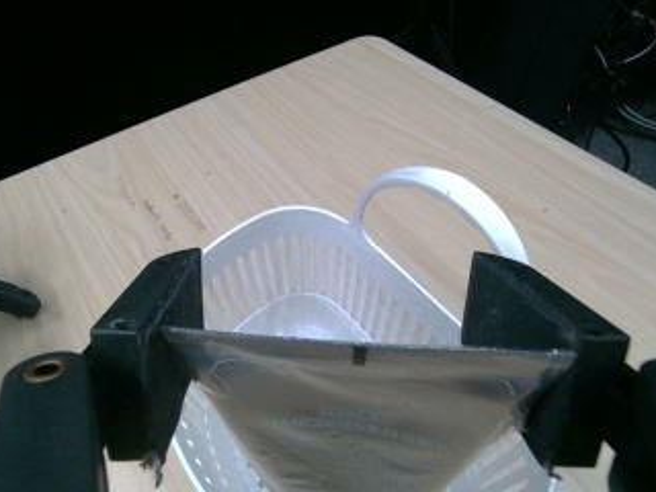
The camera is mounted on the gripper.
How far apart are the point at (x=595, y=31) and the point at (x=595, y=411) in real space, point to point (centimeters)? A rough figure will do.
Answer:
roughly 129 cm
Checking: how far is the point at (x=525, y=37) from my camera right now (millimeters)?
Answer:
roughly 1207 mm
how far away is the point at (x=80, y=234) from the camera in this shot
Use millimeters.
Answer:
roughly 339 mm
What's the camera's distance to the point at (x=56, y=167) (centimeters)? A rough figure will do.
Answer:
roughly 39 cm
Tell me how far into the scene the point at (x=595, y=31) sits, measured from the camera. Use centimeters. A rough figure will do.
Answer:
roughly 109 cm
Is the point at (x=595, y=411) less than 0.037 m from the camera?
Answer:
nope
